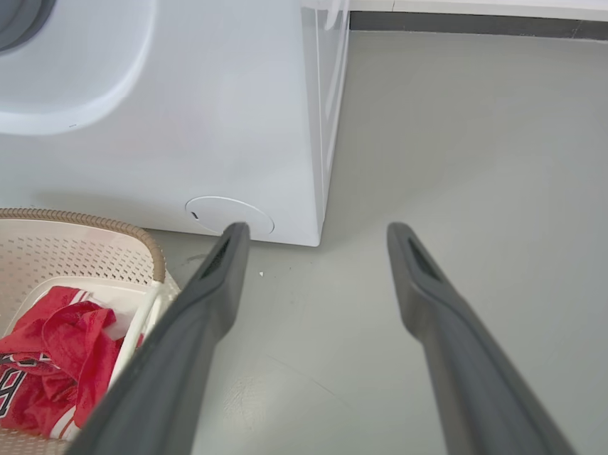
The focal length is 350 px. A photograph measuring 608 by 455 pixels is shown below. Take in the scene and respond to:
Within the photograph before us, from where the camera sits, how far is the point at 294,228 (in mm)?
451

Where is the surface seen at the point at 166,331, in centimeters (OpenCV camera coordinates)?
(-2.8, 2.1, 7.2)

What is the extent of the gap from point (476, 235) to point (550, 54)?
503 mm

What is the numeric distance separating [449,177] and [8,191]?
661 millimetres

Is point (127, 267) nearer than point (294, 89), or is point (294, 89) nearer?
point (294, 89)

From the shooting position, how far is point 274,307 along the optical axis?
1.596 feet

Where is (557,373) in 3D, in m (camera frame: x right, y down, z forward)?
(0.310, 0.179, 0.419)

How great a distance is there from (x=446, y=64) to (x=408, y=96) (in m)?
0.13

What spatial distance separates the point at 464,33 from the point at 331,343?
74.1 cm

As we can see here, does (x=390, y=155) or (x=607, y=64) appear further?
(x=607, y=64)

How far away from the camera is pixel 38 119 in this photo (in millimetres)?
348

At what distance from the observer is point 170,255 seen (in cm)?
53.2

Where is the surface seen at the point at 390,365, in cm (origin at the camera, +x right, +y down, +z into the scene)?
(10.8, 17.1, 44.0)

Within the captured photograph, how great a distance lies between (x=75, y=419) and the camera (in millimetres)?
373

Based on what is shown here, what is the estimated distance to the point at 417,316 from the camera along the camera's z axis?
8.9 cm

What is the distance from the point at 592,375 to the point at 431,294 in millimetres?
490

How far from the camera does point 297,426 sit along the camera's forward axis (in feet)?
1.36

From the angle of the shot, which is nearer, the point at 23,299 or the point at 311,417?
the point at 311,417

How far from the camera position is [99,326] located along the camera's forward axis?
1.375 ft

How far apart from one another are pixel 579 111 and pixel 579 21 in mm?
239

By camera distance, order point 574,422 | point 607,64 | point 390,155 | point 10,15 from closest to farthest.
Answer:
point 10,15 → point 574,422 → point 390,155 → point 607,64

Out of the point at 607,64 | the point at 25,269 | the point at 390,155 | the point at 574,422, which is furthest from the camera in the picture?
the point at 607,64

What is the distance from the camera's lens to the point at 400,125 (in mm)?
636
